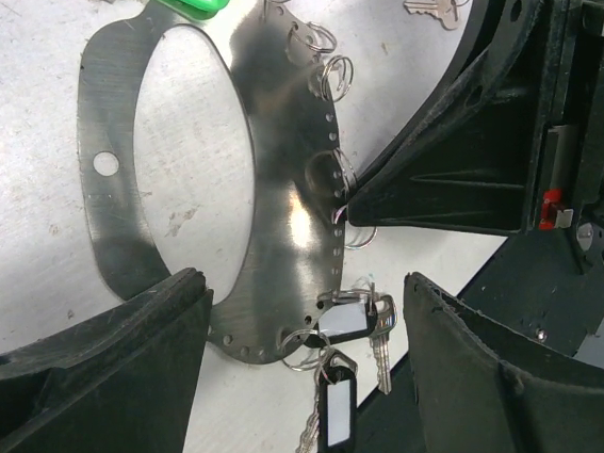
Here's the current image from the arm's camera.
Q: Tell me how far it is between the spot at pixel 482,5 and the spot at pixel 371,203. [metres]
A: roughly 0.096 m
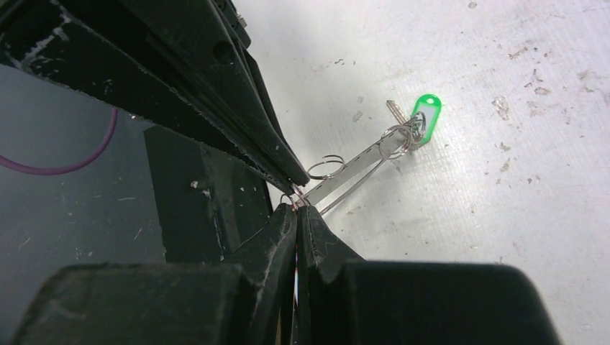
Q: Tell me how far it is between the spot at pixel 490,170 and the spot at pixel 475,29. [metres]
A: roughly 0.131 m
